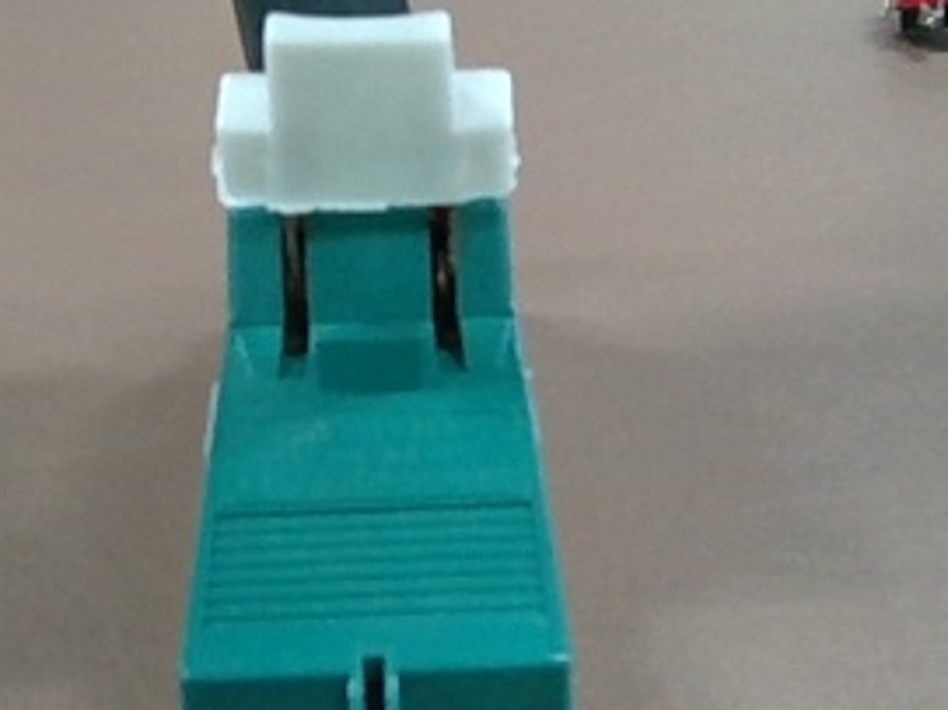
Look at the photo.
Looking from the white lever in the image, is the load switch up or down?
down
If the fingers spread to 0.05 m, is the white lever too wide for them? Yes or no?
no
